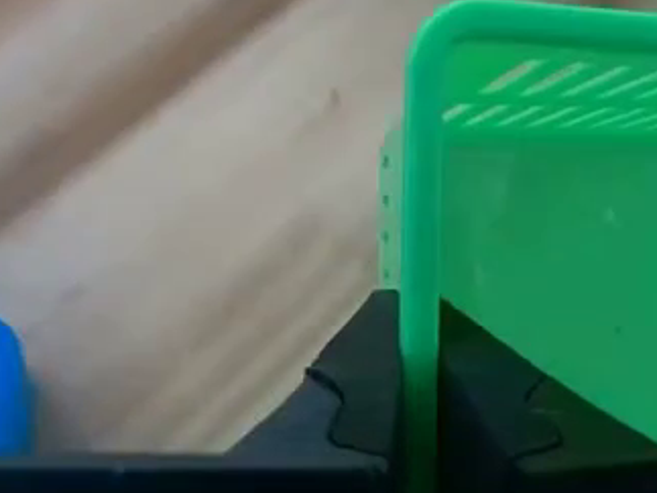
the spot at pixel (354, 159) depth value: 19 cm
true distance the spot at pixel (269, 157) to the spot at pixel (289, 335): 5 cm
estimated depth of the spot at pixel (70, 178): 19 cm
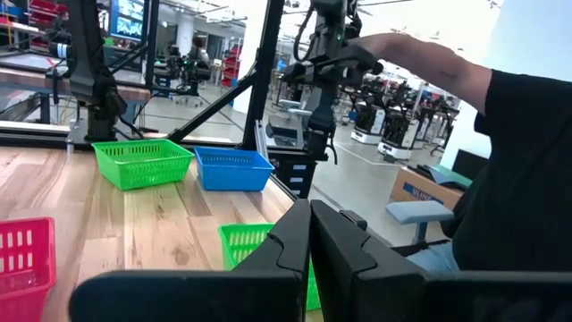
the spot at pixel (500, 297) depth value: 4 cm
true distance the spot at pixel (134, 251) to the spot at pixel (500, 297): 42 cm
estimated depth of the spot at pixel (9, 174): 47 cm
